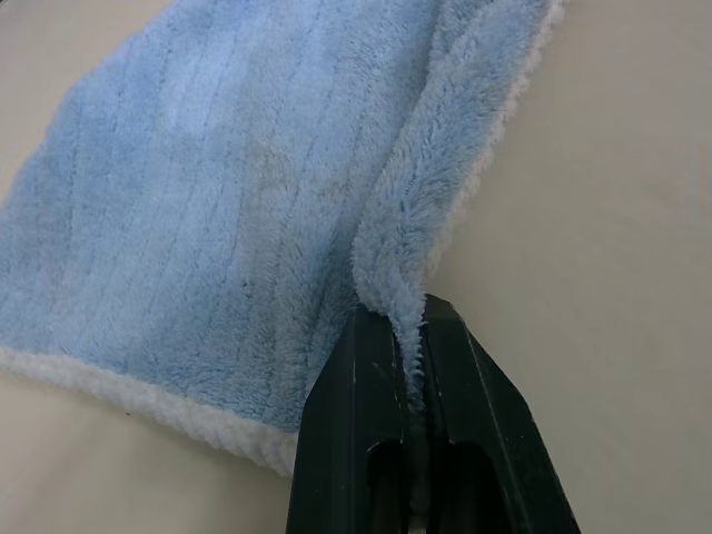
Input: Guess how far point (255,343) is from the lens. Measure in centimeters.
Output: 9.7 cm
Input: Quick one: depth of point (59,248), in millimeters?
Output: 142 mm
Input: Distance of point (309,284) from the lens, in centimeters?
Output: 9.6 cm
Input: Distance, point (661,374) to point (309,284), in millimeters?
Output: 70 mm
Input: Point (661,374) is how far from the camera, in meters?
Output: 0.079 m
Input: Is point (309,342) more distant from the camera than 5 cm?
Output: Yes
